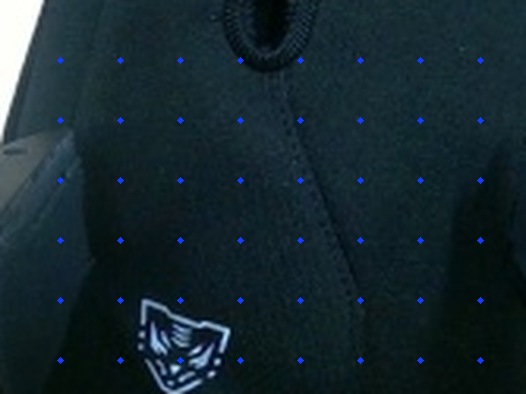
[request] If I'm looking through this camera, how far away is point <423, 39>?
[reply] 95 mm
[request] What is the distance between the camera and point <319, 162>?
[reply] 91 mm
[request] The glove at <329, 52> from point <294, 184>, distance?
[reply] 19 mm
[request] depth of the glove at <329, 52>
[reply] 92 mm
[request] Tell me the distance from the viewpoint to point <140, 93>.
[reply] 93 mm
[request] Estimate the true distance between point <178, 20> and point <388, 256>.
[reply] 43 mm
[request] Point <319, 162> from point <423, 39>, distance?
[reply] 23 mm
